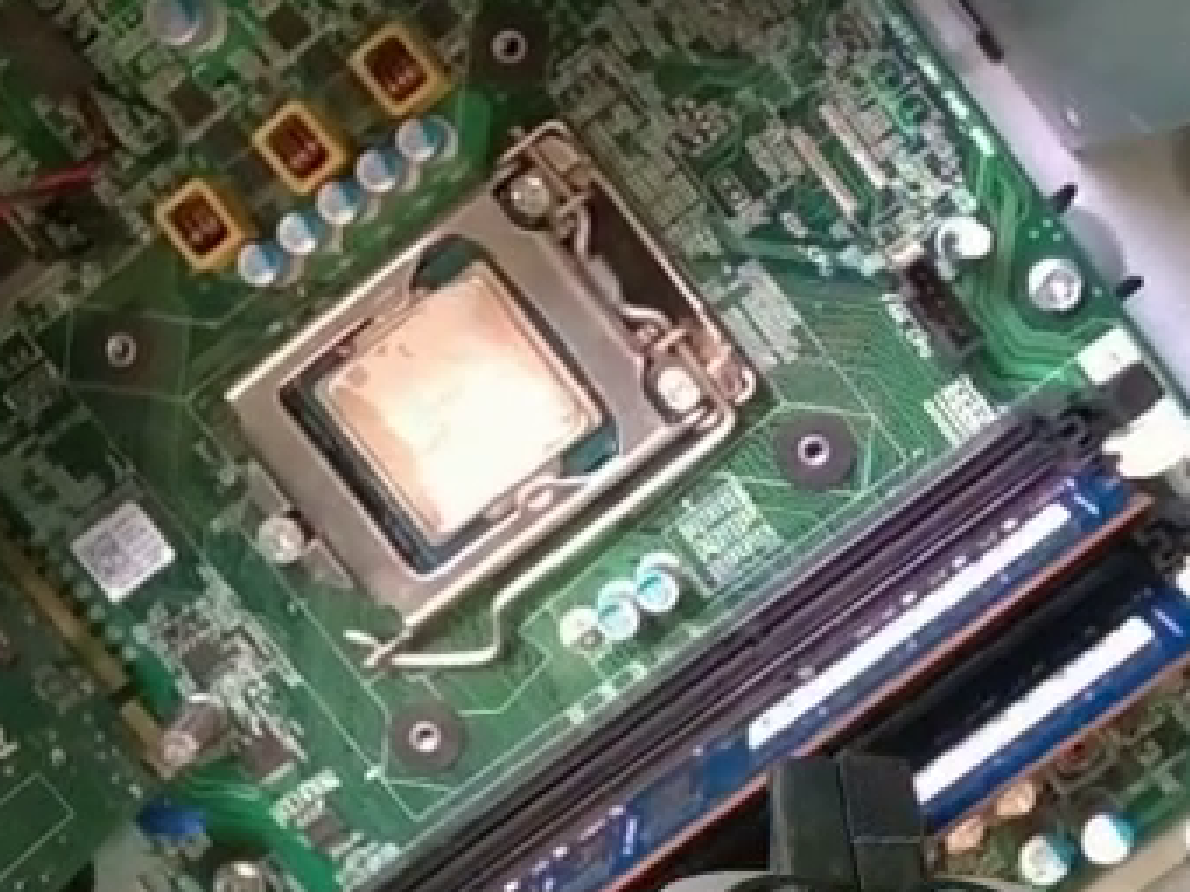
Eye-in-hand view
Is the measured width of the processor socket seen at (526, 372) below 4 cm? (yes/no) No.
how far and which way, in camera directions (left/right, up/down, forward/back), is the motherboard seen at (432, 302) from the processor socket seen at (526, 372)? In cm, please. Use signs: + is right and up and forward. -1.4, 1.0, -0.1
